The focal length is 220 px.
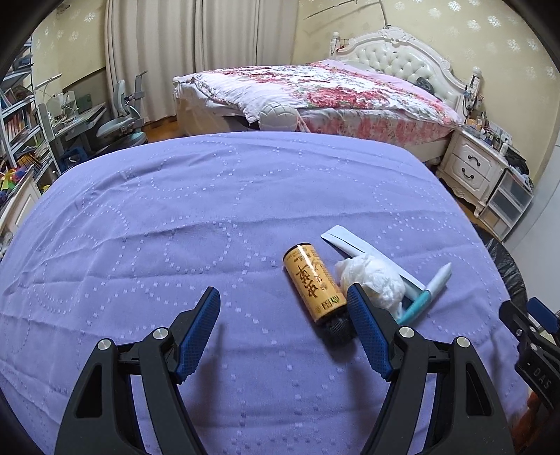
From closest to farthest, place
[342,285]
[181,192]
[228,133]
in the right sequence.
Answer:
[342,285] < [181,192] < [228,133]

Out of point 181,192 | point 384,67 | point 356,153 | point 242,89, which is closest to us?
point 181,192

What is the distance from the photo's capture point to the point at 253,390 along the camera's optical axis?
98 mm

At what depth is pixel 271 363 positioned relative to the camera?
0.362 ft

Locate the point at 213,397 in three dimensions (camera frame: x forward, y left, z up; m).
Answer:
(0.093, 0.040, -0.093)

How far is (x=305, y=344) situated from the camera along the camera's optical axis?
0.12 metres

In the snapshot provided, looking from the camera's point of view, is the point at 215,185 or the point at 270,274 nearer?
the point at 270,274

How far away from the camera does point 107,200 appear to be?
0.20 m

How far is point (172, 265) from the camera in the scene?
0.494 feet

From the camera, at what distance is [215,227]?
179 millimetres

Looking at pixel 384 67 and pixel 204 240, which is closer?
pixel 204 240

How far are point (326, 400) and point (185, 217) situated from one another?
184 millimetres

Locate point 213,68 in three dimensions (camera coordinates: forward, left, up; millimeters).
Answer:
(1938, 854, 2037)

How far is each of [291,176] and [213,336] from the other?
182 mm

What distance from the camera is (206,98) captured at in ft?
2.36

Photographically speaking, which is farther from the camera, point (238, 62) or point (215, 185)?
point (238, 62)

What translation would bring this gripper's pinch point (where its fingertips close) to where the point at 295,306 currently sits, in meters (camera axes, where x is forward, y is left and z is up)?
(0.006, -0.008, -0.012)

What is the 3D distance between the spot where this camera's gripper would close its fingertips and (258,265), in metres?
0.03

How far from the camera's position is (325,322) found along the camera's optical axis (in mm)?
119

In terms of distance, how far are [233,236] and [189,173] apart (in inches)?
4.81

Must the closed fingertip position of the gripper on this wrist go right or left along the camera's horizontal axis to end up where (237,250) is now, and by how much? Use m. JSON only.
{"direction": "left", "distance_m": 0.035}

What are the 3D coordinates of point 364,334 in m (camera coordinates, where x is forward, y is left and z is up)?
(0.086, -0.037, -0.045)

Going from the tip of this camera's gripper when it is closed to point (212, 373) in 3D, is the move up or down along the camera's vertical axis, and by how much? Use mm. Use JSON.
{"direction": "down", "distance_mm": 47}

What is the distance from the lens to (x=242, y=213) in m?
0.19

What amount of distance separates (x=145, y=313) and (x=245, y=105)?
1.787 ft

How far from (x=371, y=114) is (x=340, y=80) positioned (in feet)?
2.31

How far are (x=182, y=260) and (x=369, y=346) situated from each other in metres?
0.14
